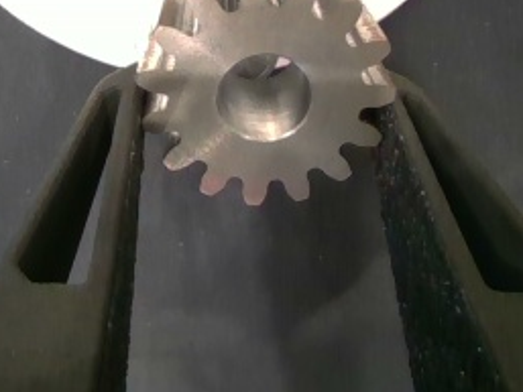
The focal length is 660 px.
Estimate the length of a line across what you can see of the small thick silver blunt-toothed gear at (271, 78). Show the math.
Physical size ≈ 3.6 cm
Opposite edges: (152, 30), (358, 114)
Size in the image = √((358 - 152)² + (114 - 30)²) = 222 px
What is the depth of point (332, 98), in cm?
10.7
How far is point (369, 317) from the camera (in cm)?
20.6
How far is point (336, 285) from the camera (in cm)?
20.1
